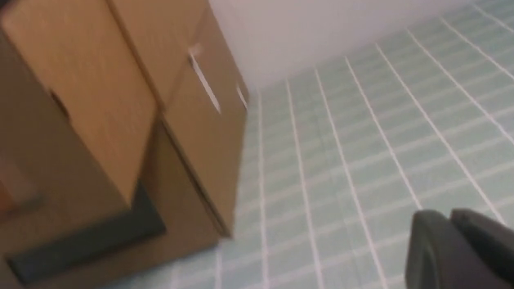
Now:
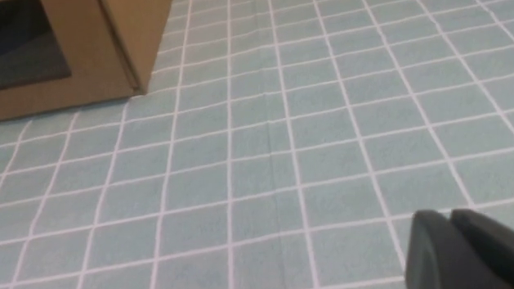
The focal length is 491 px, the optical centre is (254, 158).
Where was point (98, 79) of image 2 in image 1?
[191, 230]
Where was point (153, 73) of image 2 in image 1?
[236, 213]
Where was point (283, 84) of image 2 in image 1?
[360, 210]
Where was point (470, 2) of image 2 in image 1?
out of view
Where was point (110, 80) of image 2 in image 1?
[201, 229]
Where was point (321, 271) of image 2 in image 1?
out of view
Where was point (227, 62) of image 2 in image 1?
[303, 190]
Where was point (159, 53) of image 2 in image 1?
[239, 191]
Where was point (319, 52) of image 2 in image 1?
[389, 171]
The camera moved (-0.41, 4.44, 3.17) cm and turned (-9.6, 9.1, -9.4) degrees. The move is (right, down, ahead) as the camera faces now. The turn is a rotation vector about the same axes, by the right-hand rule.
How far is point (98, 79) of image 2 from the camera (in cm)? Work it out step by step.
Same point in image 1: (191, 230)
Lens distortion: small
Corrected for the turn = (191, 230) rotated by (9.6, -9.1, 9.4) degrees = (106, 130)
Parallax in y = 130 − 79 = 51 px
Pixels from centre = 130 − 158 = -28 px
Depth = (focal length × move down − pixels from centre × move ahead) ÷ parallax = (491 × 4.44 − (-28) × 3.17) ÷ 51 = (2180.04 − (-88.76)) ÷ 51 = 2268.8 ÷ 51 = 44.5 cm
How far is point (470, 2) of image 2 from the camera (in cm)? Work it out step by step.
Same point in image 1: out of view, so can't triangulate
Depth ≈ 48.0 cm
